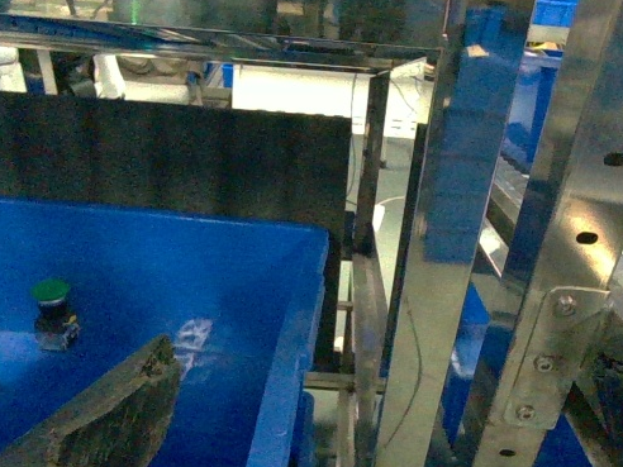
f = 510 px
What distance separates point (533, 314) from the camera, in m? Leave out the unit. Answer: 0.319
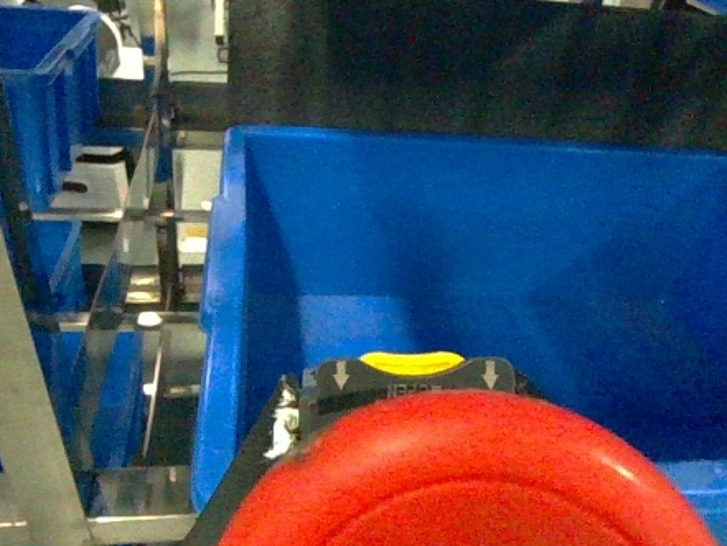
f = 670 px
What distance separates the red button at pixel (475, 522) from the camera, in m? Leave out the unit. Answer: 0.070
